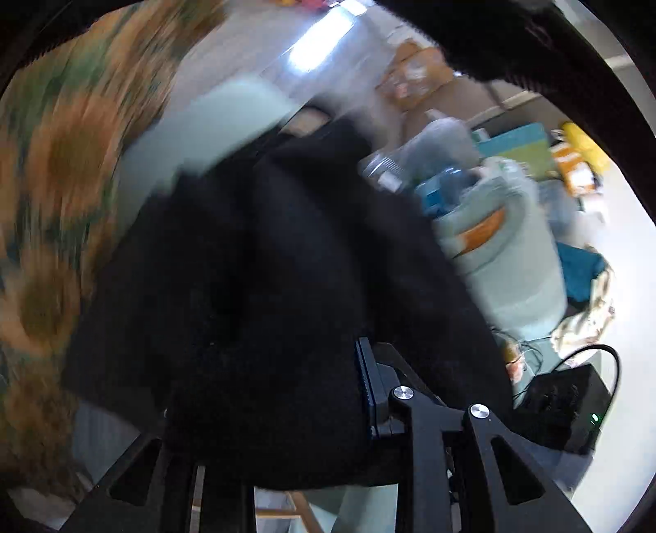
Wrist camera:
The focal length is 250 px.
Farther one, the point at [397, 113] or the point at [503, 288]? The point at [397, 113]
What is the depth value of the point at [324, 86]? 1.19 m
Which of the two, the point at [415, 72] or the point at [383, 103], is further from the camera? The point at [383, 103]
Tell me the distance from the viewpoint to the point at [399, 136]. 1.54 m
How far does the point at [399, 136] sit from the point at [415, 72]? 0.55 m
